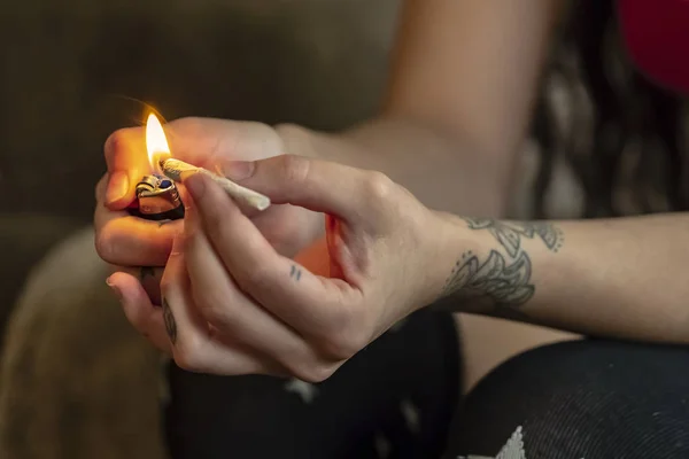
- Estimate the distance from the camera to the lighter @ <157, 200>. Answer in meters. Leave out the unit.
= 0.573
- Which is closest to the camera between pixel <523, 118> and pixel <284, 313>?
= pixel <284, 313>
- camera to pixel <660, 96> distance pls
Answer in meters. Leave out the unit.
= 0.766
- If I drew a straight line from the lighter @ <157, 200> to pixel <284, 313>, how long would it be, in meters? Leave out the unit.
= 0.094
